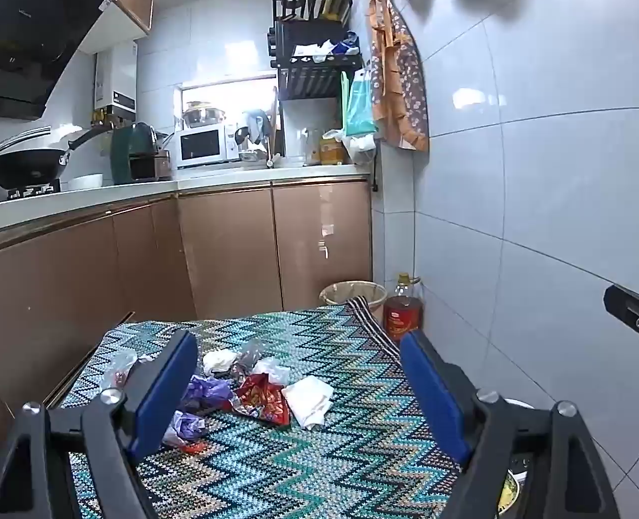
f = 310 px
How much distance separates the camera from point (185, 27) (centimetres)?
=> 153
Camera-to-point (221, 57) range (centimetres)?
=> 166
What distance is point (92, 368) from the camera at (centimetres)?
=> 44
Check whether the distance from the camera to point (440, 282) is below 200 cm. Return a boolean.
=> True
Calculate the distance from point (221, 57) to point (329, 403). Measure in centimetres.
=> 210
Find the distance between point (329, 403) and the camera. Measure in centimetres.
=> 39
